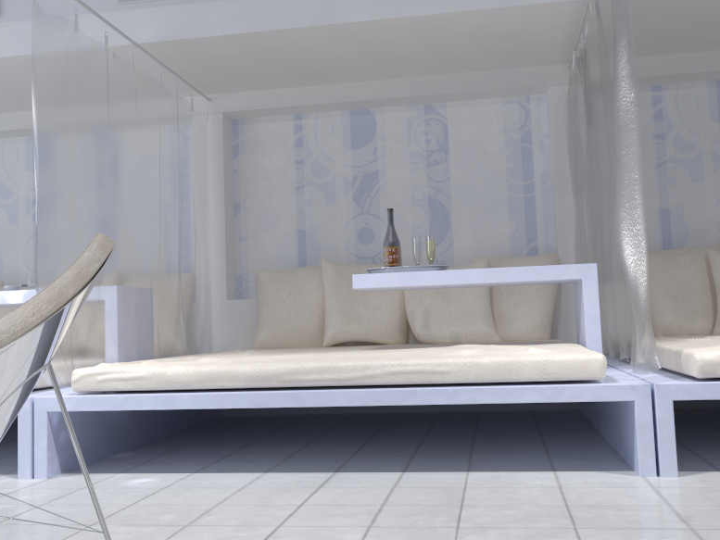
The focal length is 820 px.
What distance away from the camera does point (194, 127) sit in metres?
4.88

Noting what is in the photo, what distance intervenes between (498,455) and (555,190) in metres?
2.04

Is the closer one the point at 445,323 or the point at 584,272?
the point at 584,272

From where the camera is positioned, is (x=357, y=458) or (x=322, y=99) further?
(x=322, y=99)

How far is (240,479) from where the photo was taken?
2897 mm

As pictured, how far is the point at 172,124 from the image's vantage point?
4577 mm

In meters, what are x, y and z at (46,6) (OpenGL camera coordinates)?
(-1.65, 1.39, -4.28)

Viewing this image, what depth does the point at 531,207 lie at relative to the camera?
499cm

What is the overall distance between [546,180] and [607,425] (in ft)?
6.37

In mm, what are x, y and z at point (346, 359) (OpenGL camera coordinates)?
(-51, -326, -2990)

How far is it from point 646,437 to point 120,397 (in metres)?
1.84

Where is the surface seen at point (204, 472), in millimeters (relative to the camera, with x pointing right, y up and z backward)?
(-576, -750, -3050)

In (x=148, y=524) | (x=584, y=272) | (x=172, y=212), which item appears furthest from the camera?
(x=172, y=212)

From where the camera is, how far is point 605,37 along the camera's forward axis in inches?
130

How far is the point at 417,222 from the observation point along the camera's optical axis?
16.7 feet

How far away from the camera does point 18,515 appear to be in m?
2.44

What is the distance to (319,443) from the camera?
3.71 m

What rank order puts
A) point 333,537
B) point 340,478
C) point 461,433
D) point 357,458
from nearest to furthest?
point 333,537 → point 340,478 → point 357,458 → point 461,433

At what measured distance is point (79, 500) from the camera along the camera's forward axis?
8.61 ft

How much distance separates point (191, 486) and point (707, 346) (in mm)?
1886

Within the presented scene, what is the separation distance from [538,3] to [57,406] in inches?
109

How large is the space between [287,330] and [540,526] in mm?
2858

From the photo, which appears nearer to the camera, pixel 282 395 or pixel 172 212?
pixel 282 395
